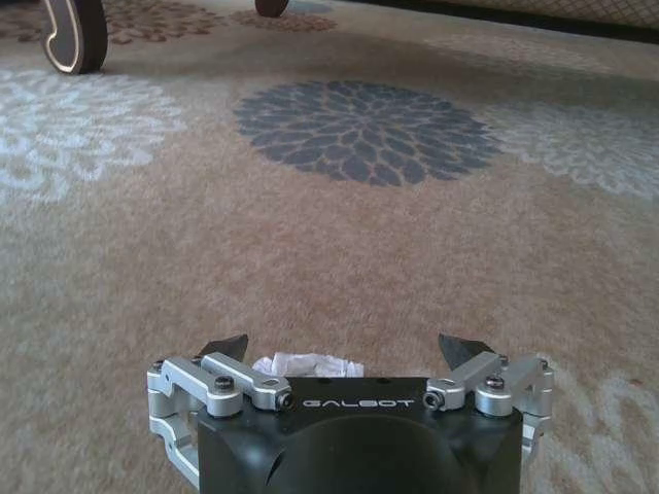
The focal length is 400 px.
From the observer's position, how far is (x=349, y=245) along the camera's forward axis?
1.159ft

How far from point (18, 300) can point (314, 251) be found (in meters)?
0.22

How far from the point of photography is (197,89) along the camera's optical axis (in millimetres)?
635

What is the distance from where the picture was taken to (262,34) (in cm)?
96.8

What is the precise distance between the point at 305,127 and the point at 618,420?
1.493ft

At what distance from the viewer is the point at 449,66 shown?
86.1cm

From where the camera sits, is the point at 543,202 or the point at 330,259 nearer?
the point at 330,259

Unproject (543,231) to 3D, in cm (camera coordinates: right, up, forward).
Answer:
(21.3, 1.8, 39.1)

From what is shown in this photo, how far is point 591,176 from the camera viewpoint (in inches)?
19.30

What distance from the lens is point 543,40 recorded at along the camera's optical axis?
3.939ft

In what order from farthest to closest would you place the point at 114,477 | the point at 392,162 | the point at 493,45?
the point at 493,45 → the point at 392,162 → the point at 114,477

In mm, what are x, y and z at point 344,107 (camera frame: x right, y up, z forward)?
(30, 218, 616)

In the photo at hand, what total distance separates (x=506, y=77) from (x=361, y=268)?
0.71 meters

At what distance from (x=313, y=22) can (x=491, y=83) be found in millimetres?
601

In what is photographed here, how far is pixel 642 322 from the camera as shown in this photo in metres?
0.30

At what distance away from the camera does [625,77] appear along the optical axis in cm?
90.0

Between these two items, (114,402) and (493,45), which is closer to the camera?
(114,402)

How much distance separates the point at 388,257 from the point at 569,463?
18.6cm

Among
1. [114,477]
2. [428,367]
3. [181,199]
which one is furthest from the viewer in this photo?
[181,199]

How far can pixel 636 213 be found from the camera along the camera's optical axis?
1.406 ft

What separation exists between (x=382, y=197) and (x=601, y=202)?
24.8 cm

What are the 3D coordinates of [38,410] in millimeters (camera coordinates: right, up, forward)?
(-157, -88, 219)

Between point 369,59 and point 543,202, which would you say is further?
point 369,59
